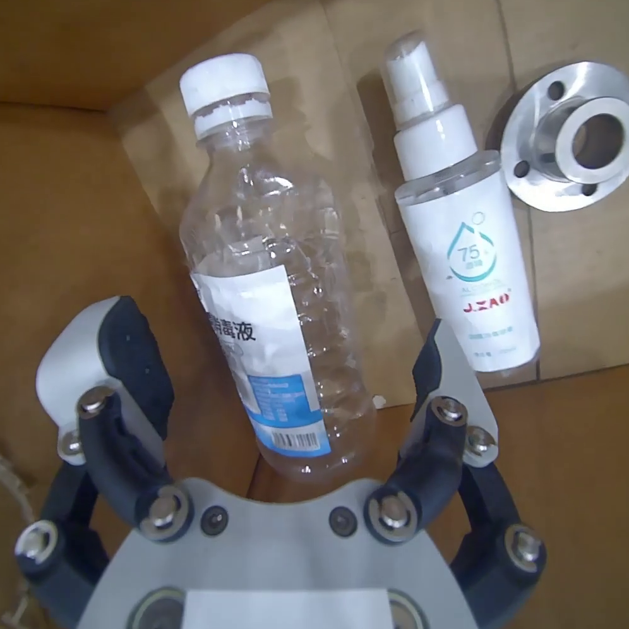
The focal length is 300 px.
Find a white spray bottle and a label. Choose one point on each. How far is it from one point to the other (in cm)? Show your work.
White spray bottle: at (453, 199), depth ≈ 11.1 cm
Label: at (465, 239), depth ≈ 11.5 cm
Offset across the image ≈ 1.5 cm
Depth offset = 11.5 − 11.1 = 0.4 cm
Total distance = √(offset across the image² + depth offset²) = √(1.5² + 0.4²) = 1.6 cm
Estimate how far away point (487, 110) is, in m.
0.12
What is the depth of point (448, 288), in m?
0.13
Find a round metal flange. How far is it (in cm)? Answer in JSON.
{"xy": [549, 141], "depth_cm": 10.8}
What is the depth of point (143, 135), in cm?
15.2
